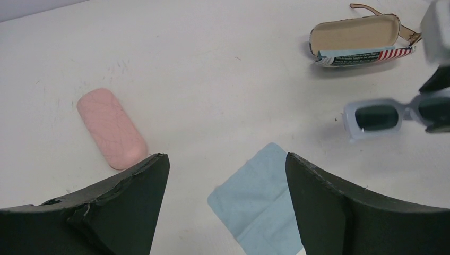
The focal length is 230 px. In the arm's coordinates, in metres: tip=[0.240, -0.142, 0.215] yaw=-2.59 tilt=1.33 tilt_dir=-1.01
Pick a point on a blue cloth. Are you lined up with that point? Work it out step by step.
Blue cloth: pixel (250, 202)
Spot straight below the gripper: (232, 203)
Gap right in the image: about 0.026 m
Gap up in the image: about 0.002 m
Image right, in the arm's axes = (cos(yaw), sin(yaw)) = (cos(-2.59), sin(-2.59)) = (-0.852, -0.524)
Image up, in the arm's axes = (-sin(yaw), cos(yaw)) = (0.524, -0.852)
Move = gap right * image right + gap up * image up = 0.026 * (-0.852, -0.524) + 0.002 * (0.524, -0.852) = (-0.021, -0.015) m
New position = tip + move = (0.240, -0.142) + (-0.021, -0.015) = (0.219, -0.157) m
Length of the move = sqrt((-0.021)^2 + (-0.015)^2) = 0.026 m
Lined up (within 0.02 m)? 0.026 >= 0.02, so no
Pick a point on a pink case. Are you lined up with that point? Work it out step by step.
Pink case: pixel (114, 133)
Spot straight below the gripper: (232, 203)
Gap right in the image: about -0.178 m
Gap up in the image: about 0.099 m
Image right, in the arm's axes = (cos(yaw), sin(yaw)) = (cos(-2.59), sin(-2.59)) = (-0.852, -0.524)
Image up, in the arm's axes = (-sin(yaw), cos(yaw)) = (0.524, -0.852)
Move = gap right * image right + gap up * image up = -0.178 * (-0.852, -0.524) + 0.099 * (0.524, -0.852) = (0.204, 0.009) m
New position = tip + move = (0.240, -0.142) + (0.204, 0.009) = (0.444, -0.133) m
Length of the move = sqrt(0.204^2 + 0.009^2) = 0.204 m
Lined up (within 0.02 m)? 0.204 >= 0.02, so no
